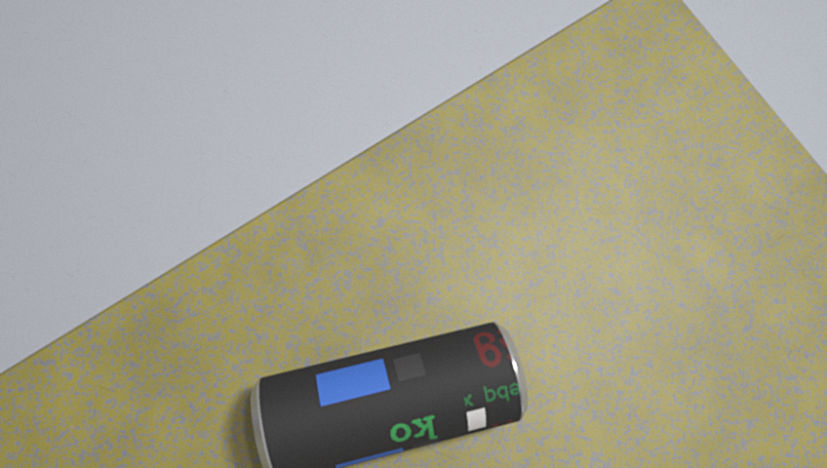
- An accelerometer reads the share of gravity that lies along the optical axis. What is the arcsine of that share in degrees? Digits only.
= 76
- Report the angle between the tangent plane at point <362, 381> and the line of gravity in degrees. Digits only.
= 63
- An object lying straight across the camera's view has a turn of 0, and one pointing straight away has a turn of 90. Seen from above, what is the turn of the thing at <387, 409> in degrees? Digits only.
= 14
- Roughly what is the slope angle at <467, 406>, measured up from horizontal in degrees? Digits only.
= 26
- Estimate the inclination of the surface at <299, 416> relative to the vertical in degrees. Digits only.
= 83
